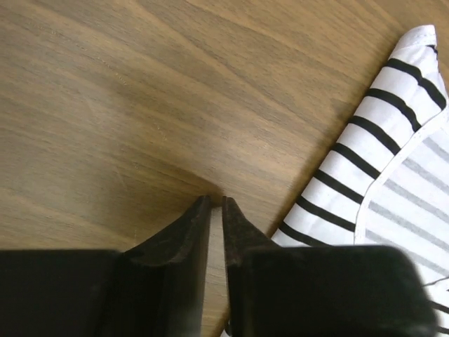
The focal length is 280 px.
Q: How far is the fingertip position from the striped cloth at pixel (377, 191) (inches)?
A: 4.2
